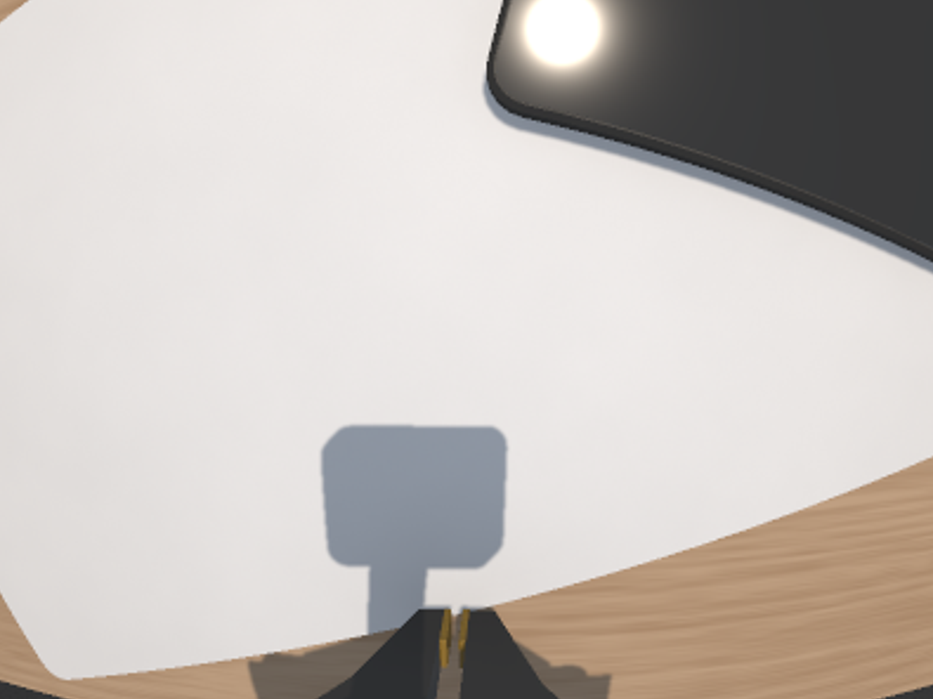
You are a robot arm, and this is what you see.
To aim at the phone located at column 785, row 88, where should the TCP go, across and up or down?

right by 3.0 inches and up by 5.2 inches

Between point column 697, row 667 and point column 830, row 570, which sits closer to the tool tip?

point column 697, row 667

What advance is still needed to bring the fingertips level with point column 740, row 556?

0.3 inches

how far is point column 740, row 556 off the gripper centerline, left or right?

right by 3.0 inches

